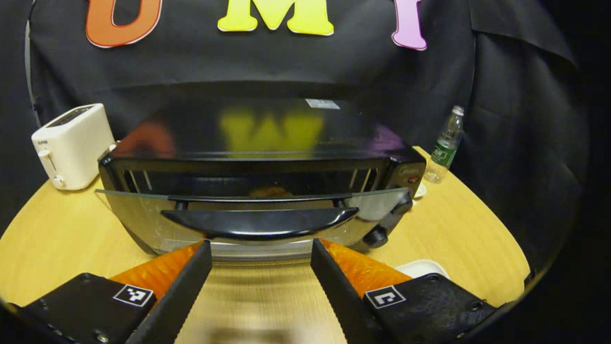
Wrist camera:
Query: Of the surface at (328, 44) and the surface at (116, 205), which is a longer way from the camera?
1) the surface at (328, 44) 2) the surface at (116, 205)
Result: 1) the surface at (328, 44)
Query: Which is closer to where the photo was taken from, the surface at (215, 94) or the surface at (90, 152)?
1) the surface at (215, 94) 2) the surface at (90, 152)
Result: 2) the surface at (90, 152)
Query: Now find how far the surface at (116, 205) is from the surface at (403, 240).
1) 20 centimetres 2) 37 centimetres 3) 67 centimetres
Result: 2) 37 centimetres
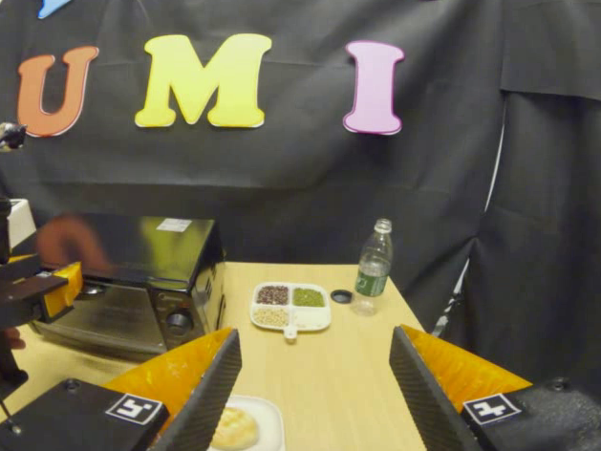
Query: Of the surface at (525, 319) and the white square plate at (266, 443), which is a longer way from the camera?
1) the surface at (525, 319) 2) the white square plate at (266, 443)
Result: 1) the surface at (525, 319)
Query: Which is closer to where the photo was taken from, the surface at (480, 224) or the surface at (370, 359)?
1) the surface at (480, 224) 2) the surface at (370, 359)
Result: 2) the surface at (370, 359)
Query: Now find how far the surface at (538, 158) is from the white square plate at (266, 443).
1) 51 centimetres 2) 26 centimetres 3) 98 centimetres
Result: 3) 98 centimetres
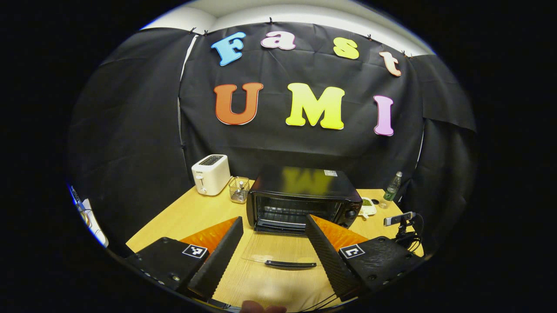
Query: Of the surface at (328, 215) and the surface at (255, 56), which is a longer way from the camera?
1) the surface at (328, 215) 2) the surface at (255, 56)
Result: 2) the surface at (255, 56)
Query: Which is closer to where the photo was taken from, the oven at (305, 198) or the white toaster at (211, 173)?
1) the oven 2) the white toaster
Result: 1) the oven
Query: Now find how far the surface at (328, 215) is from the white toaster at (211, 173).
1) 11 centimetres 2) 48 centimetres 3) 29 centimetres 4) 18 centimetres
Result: 2) 48 centimetres
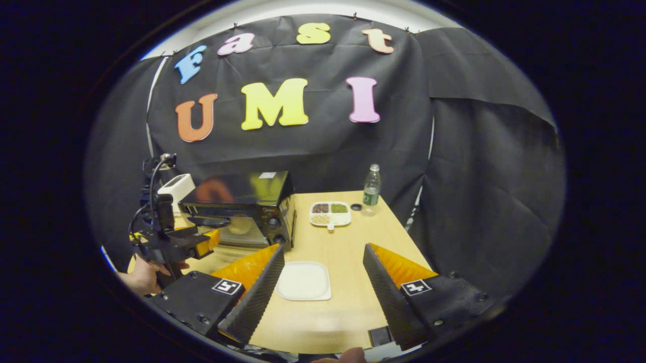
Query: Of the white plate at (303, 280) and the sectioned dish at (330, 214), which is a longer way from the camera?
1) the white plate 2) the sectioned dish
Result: 2) the sectioned dish
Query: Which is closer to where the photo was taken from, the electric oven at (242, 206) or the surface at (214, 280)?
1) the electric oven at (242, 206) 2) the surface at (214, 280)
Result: 2) the surface at (214, 280)
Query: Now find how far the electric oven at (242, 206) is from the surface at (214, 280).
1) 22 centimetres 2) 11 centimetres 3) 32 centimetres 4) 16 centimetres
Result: 3) 32 centimetres
